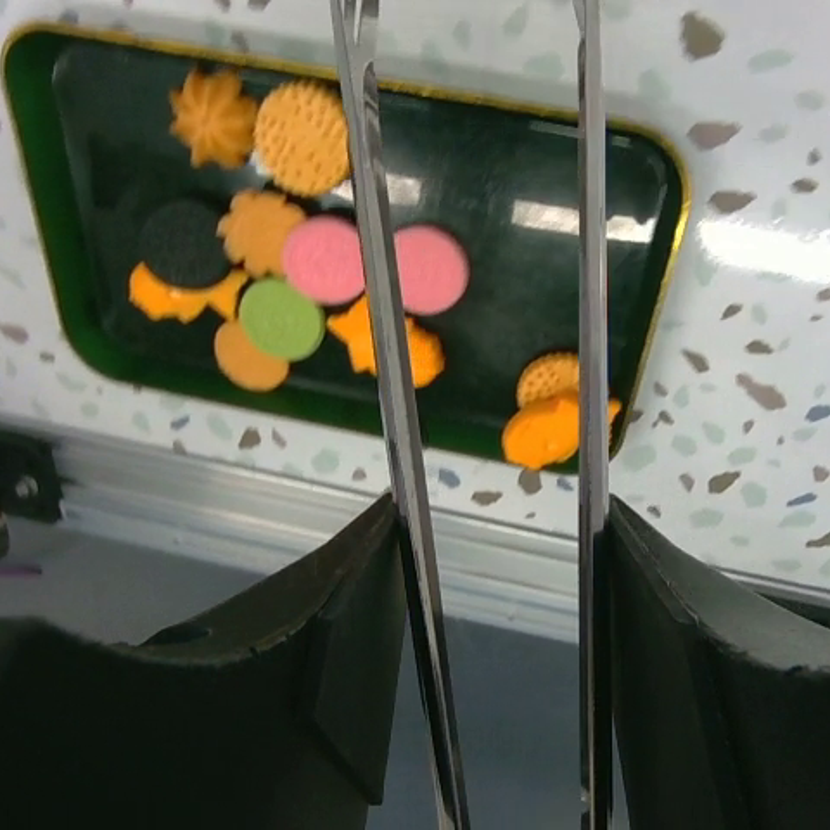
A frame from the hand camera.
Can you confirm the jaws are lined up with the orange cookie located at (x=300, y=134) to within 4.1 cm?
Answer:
No.
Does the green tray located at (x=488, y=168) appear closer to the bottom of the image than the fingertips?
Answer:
No.
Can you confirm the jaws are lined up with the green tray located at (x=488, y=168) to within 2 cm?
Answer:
No.
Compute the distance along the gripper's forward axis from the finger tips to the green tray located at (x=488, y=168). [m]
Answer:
About 0.210 m along the axis.
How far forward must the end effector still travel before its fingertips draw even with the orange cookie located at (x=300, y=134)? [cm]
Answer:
Roughly 21.4 cm ahead of the tips.
